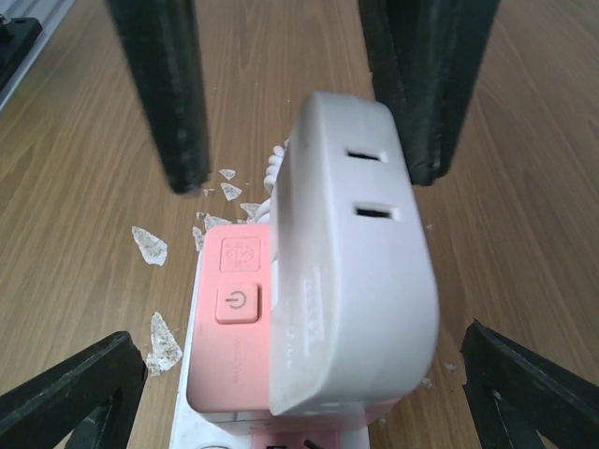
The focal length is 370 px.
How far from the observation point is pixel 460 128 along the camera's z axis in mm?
66

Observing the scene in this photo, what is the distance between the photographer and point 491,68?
1.096 ft

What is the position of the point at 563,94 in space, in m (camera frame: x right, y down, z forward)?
(0.226, -0.113, 0.311)

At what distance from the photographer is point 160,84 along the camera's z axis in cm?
5.3

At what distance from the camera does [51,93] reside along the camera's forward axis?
0.320 metres

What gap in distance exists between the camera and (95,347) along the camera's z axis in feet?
0.262

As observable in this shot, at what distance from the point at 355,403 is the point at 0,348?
0.706 feet

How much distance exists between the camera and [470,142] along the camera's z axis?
27.8cm

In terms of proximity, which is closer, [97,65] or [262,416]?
[262,416]

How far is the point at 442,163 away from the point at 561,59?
381 millimetres

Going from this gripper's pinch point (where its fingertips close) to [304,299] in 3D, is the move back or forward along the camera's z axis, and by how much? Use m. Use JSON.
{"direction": "back", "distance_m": 0.030}

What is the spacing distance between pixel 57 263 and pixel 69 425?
0.616 feet

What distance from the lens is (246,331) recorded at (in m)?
0.104

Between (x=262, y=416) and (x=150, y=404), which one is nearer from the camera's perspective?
(x=262, y=416)

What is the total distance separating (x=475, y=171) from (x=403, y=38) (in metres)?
0.219

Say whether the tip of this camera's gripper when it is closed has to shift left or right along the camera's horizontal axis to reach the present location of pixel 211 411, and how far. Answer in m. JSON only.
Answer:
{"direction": "left", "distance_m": 0.023}

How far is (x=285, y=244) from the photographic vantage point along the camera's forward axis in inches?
3.36

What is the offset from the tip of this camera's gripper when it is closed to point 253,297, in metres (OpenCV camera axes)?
(-0.015, -0.012, 0.013)

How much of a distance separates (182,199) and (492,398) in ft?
0.706

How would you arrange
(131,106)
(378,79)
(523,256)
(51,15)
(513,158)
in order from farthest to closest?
(51,15), (131,106), (513,158), (523,256), (378,79)

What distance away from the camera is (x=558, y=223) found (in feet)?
0.768

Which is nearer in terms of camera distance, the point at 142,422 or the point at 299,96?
the point at 142,422

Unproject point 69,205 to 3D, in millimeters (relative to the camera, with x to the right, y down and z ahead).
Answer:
(-157, -14, 247)

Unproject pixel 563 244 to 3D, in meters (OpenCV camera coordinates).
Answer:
(0.163, 0.012, 0.225)

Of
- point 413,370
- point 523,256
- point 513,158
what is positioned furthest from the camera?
point 513,158

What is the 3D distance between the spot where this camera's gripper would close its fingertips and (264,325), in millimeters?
15

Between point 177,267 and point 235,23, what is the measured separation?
293 millimetres
